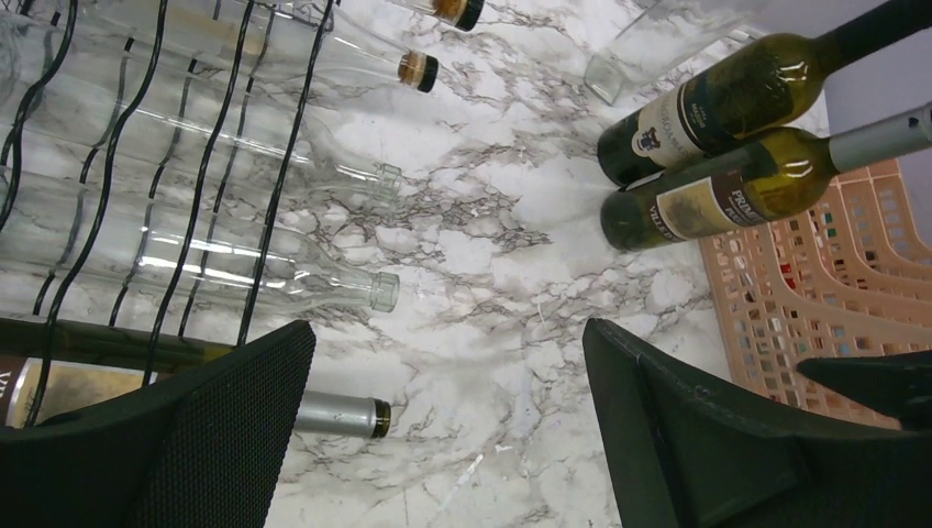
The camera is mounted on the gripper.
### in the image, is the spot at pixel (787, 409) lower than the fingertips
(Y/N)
Y.

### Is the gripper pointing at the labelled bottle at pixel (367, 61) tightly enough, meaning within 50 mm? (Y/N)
N

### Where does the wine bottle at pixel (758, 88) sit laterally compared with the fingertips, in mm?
Roughly 241 mm right for the wine bottle at pixel (758, 88).

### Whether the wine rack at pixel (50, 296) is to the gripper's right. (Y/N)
N

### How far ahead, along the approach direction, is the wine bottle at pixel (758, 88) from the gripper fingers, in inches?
10.6 in from the fingertips.

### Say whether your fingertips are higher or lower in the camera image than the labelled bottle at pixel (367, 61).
In the camera image, the fingertips appear lower than the labelled bottle at pixel (367, 61).

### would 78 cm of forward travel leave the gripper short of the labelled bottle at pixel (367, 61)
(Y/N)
N

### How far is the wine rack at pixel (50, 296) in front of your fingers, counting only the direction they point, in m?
0.108 m from the fingertips.

